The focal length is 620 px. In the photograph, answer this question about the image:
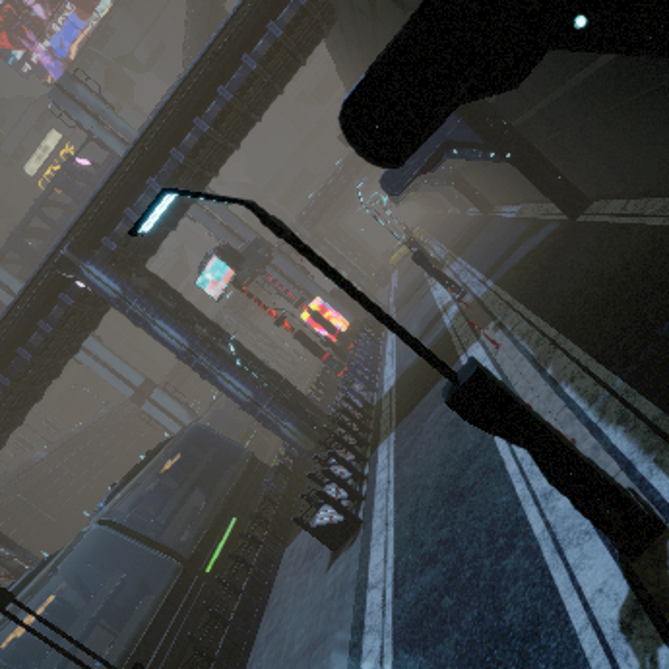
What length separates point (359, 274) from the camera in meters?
72.6

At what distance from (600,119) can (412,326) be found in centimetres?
1740

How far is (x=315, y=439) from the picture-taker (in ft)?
78.5

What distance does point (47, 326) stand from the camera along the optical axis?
24004mm

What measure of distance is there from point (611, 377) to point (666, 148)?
4.72 metres

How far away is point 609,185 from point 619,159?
7.20ft

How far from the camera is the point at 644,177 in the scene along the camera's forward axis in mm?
12583

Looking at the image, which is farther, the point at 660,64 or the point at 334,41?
the point at 334,41

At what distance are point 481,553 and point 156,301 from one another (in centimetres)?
2036

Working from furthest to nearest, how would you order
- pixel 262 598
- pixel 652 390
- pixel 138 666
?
1. pixel 262 598
2. pixel 138 666
3. pixel 652 390

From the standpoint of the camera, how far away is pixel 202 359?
78.8ft

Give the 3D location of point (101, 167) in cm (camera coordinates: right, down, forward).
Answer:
(-1648, -1203, 4765)

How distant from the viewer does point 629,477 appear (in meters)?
6.77

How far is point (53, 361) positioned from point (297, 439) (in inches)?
383

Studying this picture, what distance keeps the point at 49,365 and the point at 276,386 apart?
28.0ft

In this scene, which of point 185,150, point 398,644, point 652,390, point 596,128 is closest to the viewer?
point 652,390

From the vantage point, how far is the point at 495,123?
1651cm

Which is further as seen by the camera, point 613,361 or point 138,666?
point 138,666

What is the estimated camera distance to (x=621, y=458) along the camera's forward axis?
721cm

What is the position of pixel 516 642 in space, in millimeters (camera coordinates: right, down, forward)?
(2003, 3359, 6501)

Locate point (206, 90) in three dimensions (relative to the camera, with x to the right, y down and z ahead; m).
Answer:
(-4.15, -8.21, 21.74)

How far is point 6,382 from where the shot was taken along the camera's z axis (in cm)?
2459

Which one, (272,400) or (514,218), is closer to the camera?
(272,400)
